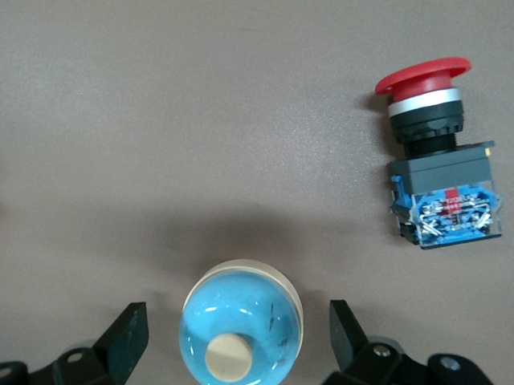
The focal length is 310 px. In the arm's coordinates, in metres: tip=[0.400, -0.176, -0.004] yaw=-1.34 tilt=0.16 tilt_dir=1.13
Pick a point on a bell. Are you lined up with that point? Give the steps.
Bell: pixel (241, 334)
Where the gripper would land: (238, 306)
Error right in the image ≈ 0.006 m
Error up in the image ≈ 0.000 m
Image right, in the arm's axes = (cos(yaw), sin(yaw)) = (cos(-1.34), sin(-1.34)) = (0.229, -0.973)
Image up, in the arm's axes = (-sin(yaw), cos(yaw)) = (0.973, 0.229)
Move = error right * image right + error up * image up = 0.006 * (0.229, -0.973) + 0.000 * (0.973, 0.229) = (0.001, -0.006) m
Goal = tip + move = (0.400, -0.176) + (0.001, -0.006) = (0.401, -0.182) m
Length of the move = sqrt(0.001^2 + (-0.006)^2) = 0.006 m
Lined up (within 0.02 m)? 0.006 < 0.02, so yes
